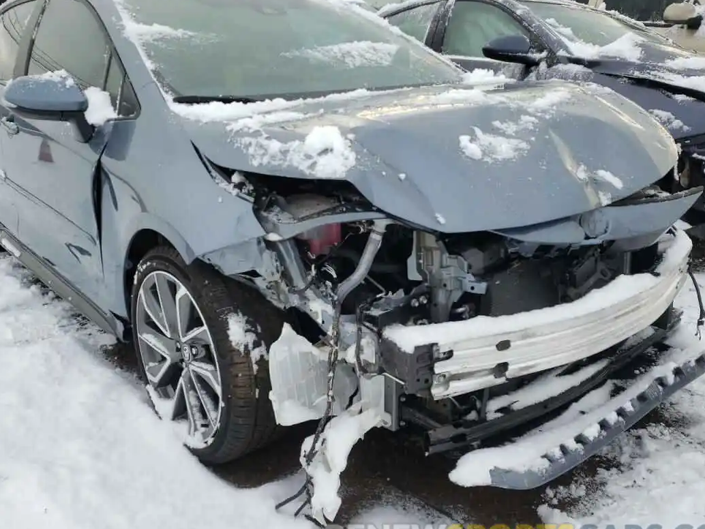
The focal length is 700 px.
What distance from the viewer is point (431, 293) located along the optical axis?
217 cm

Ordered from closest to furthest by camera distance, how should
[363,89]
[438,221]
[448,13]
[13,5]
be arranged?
[438,221]
[363,89]
[13,5]
[448,13]

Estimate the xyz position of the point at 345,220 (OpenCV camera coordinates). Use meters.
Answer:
(-0.02, -0.13, 2.05)

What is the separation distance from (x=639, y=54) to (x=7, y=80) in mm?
4073

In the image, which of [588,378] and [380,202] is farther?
[588,378]

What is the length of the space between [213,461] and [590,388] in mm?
1373

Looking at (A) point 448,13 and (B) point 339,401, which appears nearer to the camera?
(B) point 339,401

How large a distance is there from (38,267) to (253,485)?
6.24 ft

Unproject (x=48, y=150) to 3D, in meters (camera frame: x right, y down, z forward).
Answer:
(-1.37, -0.51, 3.13)

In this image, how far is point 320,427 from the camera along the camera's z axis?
7.12 feet

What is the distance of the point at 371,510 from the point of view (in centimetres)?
244

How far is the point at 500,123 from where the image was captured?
229 centimetres

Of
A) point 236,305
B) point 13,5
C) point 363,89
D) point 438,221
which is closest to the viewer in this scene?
point 438,221

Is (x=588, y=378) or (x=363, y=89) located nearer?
(x=588, y=378)

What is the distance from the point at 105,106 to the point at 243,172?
90 centimetres

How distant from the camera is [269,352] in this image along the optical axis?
223cm

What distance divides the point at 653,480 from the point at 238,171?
1.80 meters

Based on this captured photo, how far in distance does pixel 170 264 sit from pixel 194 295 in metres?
0.17

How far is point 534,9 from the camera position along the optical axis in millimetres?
5477

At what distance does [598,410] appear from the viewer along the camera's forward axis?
240 cm

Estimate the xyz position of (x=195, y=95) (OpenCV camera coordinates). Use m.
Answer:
(-0.59, -0.63, 2.62)

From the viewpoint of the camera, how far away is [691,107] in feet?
14.5

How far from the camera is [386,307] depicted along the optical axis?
208 cm
